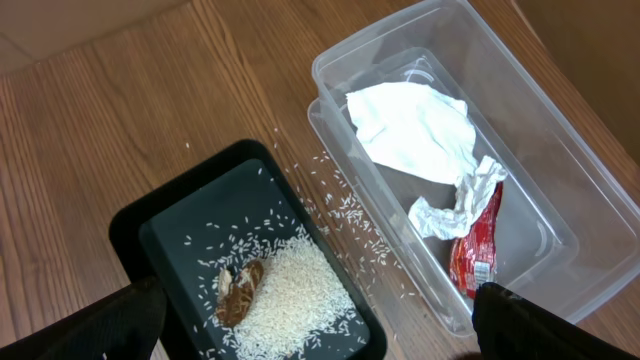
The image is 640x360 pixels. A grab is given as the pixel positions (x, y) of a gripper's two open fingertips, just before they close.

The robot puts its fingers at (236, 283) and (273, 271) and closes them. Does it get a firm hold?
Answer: No

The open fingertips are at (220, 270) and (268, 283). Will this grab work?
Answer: Yes

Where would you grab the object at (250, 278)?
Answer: [[226, 331], [254, 252]]

